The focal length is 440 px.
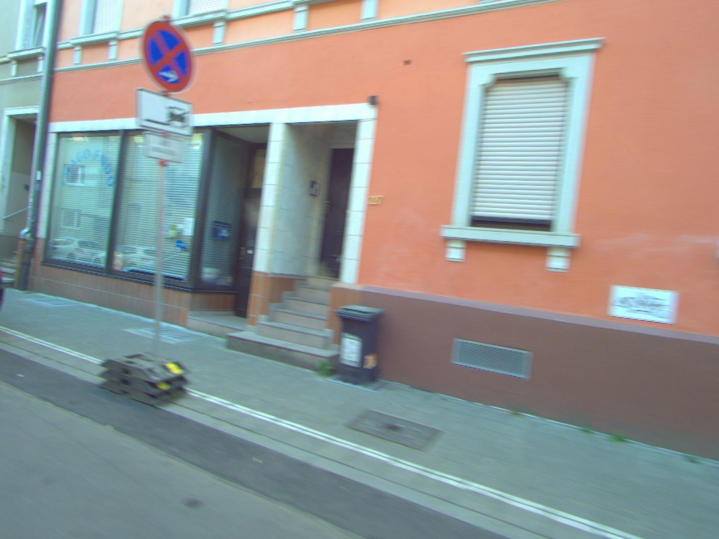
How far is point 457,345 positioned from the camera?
5349 mm

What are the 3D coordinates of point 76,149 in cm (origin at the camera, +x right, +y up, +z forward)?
(-607, 246, 973)

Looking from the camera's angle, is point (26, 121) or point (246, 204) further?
point (26, 121)

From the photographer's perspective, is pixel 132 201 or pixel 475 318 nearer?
pixel 475 318

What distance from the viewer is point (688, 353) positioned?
4286mm

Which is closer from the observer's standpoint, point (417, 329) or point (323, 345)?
point (417, 329)

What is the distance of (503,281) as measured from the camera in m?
5.28

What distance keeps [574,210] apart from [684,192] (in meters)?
1.02

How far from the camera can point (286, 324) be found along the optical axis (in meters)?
6.85

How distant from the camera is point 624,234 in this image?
15.5ft

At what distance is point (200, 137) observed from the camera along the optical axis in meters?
4.36

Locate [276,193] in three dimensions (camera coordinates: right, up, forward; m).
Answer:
(-1.28, 1.12, 6.91)

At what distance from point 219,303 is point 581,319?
5979 mm

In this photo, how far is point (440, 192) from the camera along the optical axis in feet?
18.6

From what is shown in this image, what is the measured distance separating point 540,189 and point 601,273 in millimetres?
1166

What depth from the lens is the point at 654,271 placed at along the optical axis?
180 inches

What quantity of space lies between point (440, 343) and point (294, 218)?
10.6ft

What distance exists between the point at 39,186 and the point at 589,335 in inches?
433

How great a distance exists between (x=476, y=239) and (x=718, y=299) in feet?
8.09

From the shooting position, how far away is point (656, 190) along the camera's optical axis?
462cm

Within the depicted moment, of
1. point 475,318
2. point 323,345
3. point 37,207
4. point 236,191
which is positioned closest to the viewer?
point 475,318

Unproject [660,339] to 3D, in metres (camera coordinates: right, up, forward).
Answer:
(3.06, -0.69, 4.41)

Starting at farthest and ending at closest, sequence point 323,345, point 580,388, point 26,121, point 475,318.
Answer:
point 26,121 > point 323,345 > point 475,318 > point 580,388
